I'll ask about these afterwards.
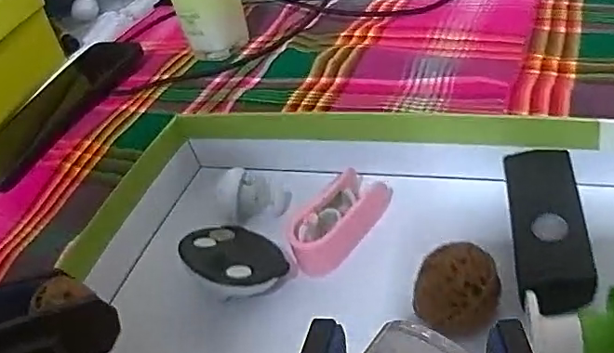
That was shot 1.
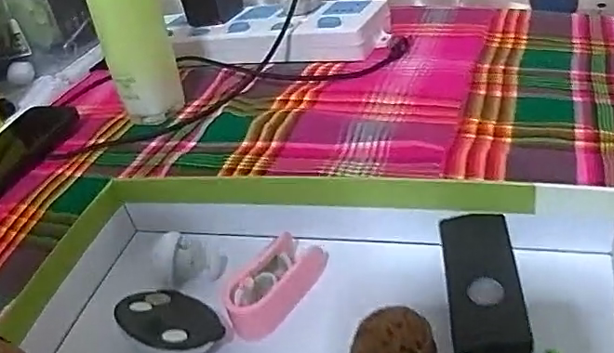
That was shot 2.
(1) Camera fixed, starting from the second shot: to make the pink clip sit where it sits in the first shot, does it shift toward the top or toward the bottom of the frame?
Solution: toward the top
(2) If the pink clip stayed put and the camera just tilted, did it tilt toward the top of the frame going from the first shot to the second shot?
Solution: yes
